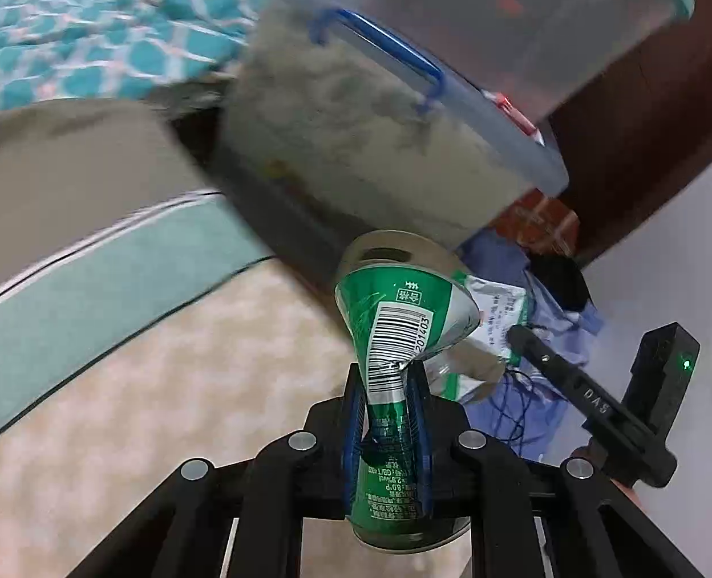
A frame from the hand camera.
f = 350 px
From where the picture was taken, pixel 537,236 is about 40.4in away.
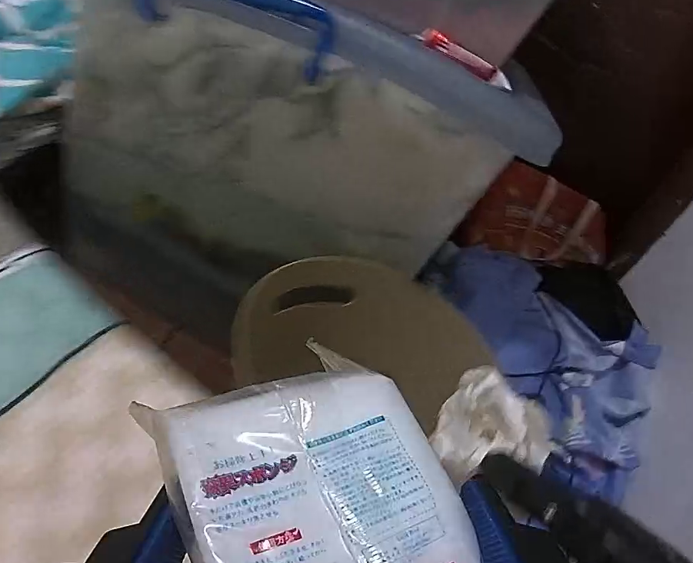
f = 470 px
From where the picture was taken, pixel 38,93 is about 16.1in away.
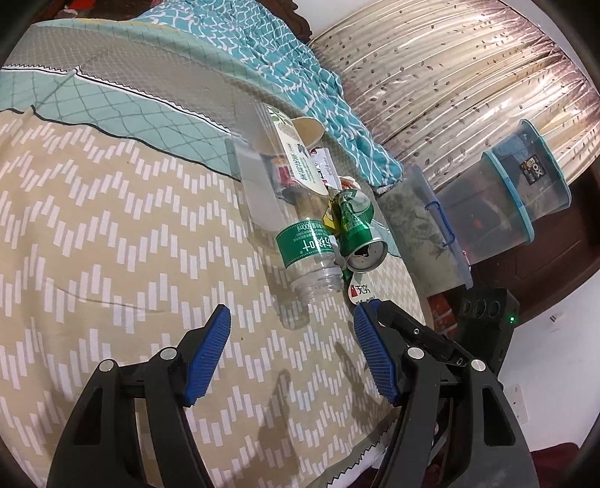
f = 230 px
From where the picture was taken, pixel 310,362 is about 7.0in away.
